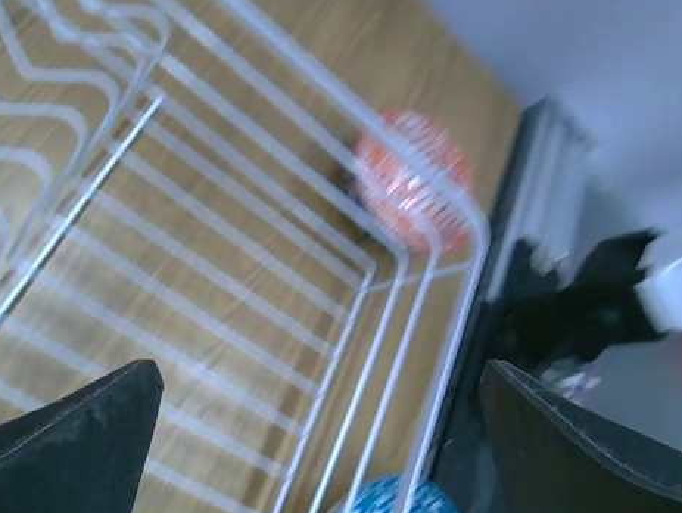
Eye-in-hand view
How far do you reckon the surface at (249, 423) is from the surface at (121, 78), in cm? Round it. 25 centimeters
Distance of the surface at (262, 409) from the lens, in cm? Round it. 38 centimeters
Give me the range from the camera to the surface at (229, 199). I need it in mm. 415 millimeters
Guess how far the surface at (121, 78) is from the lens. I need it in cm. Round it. 40 centimeters
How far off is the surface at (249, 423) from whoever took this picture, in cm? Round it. 37 centimeters
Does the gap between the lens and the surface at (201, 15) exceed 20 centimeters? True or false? True
